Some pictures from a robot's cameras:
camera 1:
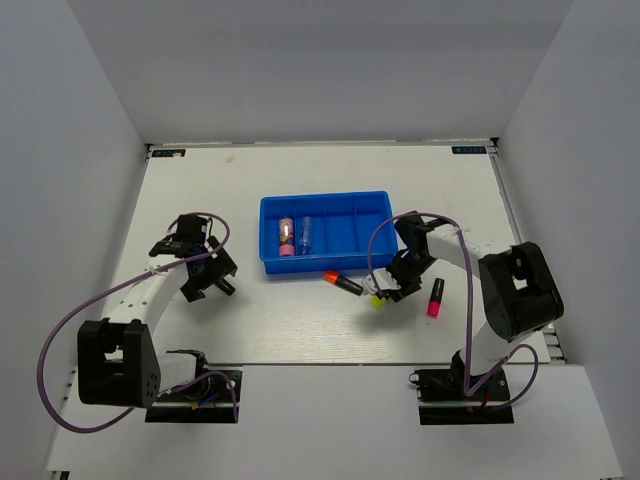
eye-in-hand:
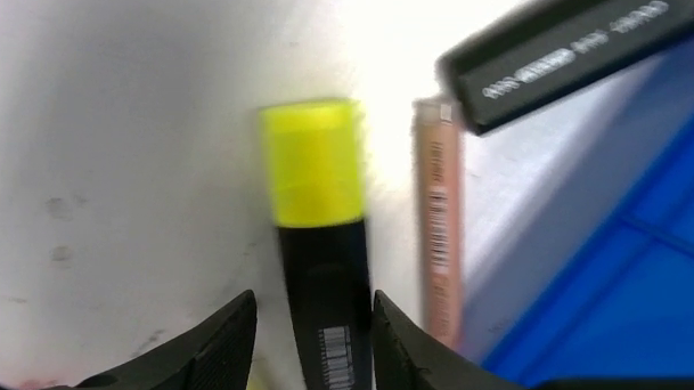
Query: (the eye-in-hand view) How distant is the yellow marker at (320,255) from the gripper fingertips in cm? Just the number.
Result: 2.6
